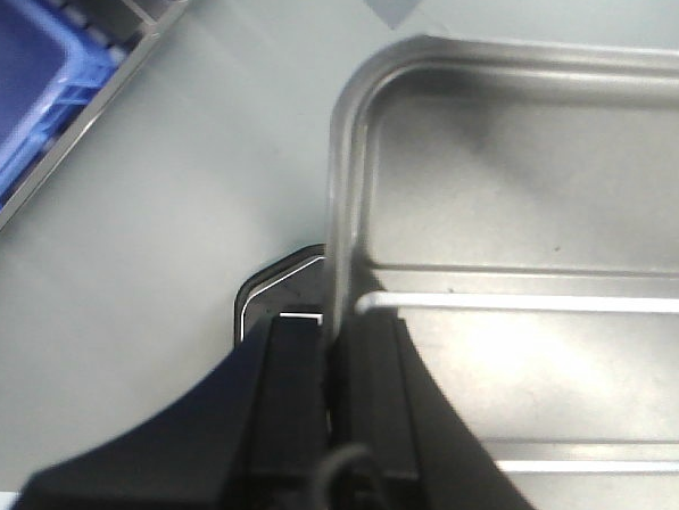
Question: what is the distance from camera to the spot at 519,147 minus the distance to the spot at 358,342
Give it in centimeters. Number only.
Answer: 3.4

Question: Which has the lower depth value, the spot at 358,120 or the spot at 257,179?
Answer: spot at 358,120

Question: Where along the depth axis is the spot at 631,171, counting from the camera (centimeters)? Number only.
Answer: 14.3

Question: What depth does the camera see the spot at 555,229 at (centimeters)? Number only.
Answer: 14.7

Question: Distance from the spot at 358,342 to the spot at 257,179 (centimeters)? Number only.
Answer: 88.3

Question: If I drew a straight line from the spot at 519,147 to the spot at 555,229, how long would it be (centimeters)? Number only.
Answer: 2.4

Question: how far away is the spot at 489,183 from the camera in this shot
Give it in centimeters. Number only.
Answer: 14.1

